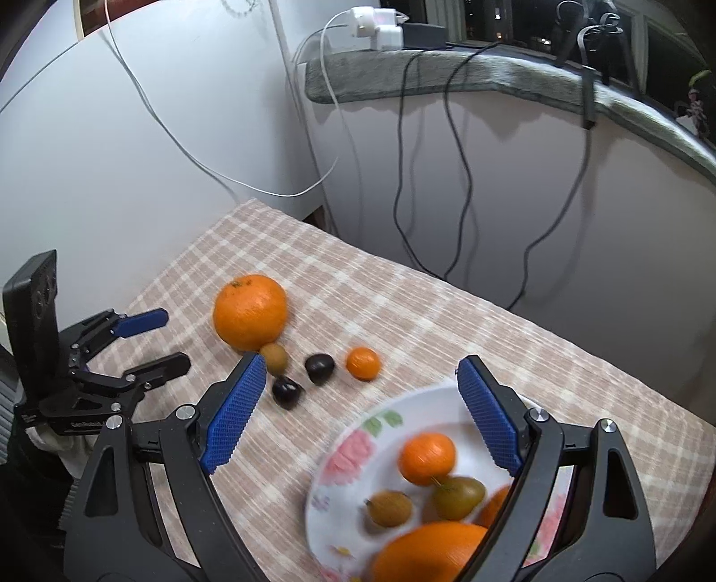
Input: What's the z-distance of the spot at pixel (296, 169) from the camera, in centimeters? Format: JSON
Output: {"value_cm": 50.1}
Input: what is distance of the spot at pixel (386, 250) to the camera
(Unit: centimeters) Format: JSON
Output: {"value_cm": 57.7}
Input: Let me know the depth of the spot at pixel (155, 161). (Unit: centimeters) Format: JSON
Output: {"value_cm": 28.1}
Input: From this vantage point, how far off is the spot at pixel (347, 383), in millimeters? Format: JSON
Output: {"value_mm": 214}
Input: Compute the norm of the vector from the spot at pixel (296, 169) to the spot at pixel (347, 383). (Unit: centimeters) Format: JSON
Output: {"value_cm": 43.4}
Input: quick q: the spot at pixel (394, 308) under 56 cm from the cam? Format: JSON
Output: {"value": true}
